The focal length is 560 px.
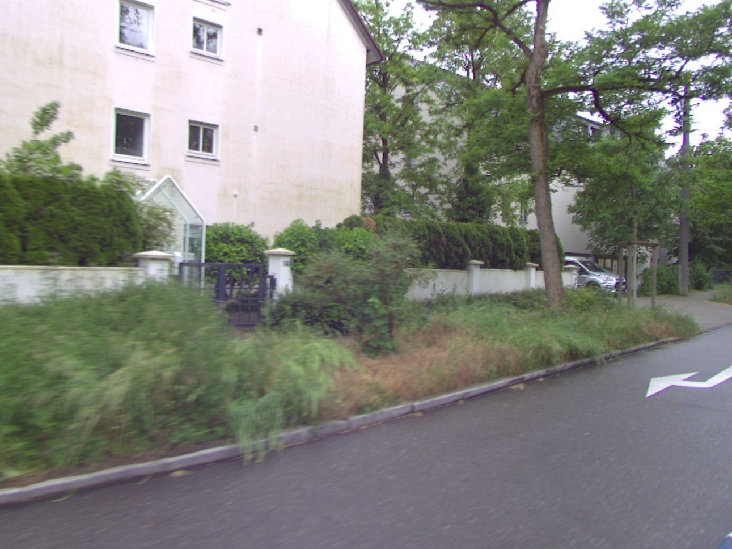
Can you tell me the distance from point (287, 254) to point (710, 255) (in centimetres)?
3984

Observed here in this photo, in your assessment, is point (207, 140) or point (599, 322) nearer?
point (599, 322)

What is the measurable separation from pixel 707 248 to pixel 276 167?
121ft

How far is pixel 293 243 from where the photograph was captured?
11071mm

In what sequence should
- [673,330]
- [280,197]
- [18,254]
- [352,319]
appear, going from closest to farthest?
[352,319]
[18,254]
[673,330]
[280,197]

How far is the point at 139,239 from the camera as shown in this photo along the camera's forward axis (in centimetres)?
906

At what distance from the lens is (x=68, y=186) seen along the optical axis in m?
8.05

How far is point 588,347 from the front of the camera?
8.74 metres

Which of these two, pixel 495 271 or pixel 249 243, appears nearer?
pixel 249 243

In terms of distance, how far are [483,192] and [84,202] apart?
57.6 feet

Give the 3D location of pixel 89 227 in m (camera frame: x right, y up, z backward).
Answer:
(-4.18, 0.68, -8.03)

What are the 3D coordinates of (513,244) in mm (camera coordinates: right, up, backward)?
(4612, 934, -18630)

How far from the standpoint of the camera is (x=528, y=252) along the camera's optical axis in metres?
19.4

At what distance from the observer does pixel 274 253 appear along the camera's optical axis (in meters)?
10.9

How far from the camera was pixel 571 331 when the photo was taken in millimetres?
9130

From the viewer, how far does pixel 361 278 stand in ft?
24.2

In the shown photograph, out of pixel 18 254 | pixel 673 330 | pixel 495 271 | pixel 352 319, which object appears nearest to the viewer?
pixel 352 319

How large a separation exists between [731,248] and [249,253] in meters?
41.8

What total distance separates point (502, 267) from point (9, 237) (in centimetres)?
1423

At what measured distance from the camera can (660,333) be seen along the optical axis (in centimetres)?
1194

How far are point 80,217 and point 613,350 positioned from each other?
8614 millimetres

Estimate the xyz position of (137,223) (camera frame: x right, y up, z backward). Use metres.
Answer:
(-3.78, 0.80, -8.89)

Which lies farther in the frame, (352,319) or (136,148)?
(136,148)
